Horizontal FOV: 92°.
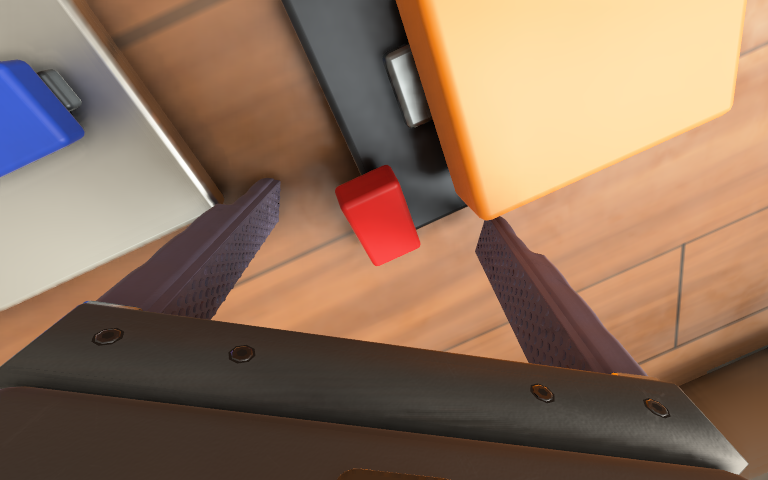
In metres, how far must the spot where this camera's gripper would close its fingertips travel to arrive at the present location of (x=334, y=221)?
0.030

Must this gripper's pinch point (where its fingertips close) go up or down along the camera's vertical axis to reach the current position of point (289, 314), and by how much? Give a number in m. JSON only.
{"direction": "down", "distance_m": 0.062}

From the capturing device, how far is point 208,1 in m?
0.158

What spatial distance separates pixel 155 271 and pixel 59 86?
0.316ft

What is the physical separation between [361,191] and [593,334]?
10.8 centimetres

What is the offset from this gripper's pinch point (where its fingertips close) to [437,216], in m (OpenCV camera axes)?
(0.032, -0.001, 0.008)

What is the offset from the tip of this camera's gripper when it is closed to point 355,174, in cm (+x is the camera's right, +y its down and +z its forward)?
(-1.5, -2.4, 0.0)

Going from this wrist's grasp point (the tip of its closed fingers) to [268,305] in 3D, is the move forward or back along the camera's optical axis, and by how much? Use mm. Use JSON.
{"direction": "forward", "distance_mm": 32}

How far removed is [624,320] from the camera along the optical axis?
0.321 metres

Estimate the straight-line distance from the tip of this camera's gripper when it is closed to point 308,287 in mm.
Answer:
71

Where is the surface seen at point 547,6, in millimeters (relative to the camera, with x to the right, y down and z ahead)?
(55, -78, 125)

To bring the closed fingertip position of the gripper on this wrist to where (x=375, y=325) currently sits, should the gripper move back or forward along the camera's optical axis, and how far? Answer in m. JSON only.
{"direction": "forward", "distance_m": 0.059}

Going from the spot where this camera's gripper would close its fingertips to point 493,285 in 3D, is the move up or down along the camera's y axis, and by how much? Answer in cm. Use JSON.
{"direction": "down", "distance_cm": 3.4}

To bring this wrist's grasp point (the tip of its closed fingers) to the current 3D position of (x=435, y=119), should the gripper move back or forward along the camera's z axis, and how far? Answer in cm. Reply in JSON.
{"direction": "back", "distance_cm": 4.4}

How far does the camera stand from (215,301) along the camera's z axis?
127 mm

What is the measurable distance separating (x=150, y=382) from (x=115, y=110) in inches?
5.65

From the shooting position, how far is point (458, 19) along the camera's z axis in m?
0.122

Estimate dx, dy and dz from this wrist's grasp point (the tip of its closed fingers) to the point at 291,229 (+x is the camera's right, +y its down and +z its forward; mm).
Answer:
(-52, 6, 9)

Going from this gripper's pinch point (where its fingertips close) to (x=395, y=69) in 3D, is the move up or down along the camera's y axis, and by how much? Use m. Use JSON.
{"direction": "up", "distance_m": 0.062}

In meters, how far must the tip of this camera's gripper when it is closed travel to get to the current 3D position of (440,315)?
0.104
